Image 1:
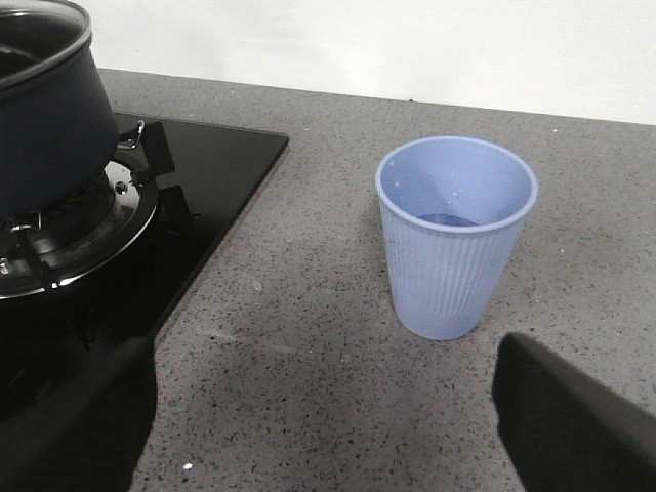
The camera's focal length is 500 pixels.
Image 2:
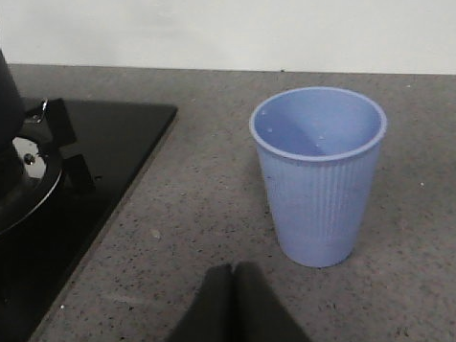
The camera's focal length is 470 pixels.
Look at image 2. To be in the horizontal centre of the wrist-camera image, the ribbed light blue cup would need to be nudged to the left.
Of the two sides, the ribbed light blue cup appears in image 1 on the right.
